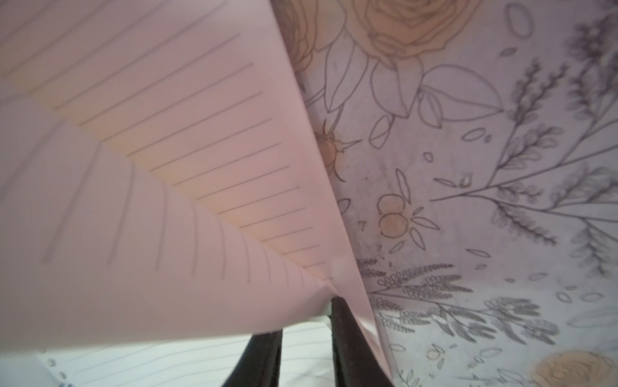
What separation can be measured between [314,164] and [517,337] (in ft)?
0.362

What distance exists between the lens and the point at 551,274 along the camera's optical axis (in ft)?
0.262

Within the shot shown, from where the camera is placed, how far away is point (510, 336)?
0.091 metres

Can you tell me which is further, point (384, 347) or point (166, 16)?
point (384, 347)

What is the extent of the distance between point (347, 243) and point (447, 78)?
6.0 centimetres

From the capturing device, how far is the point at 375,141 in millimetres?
72

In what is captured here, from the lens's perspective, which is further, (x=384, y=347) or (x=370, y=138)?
(x=384, y=347)

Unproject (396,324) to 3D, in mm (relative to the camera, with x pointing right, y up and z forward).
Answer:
(41, -55, 97)

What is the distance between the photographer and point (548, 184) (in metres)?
0.069

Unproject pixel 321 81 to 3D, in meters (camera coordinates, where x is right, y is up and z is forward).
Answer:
(0.005, 0.032, 0.068)

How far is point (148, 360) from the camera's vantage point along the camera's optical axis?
13.8 centimetres

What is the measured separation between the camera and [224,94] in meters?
0.072

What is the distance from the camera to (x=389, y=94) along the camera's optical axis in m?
0.066

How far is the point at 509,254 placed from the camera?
7.9 centimetres

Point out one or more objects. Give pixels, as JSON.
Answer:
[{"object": "top page", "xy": [150, 251]}]

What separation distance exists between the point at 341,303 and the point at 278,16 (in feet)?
0.318

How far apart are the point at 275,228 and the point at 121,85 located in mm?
71
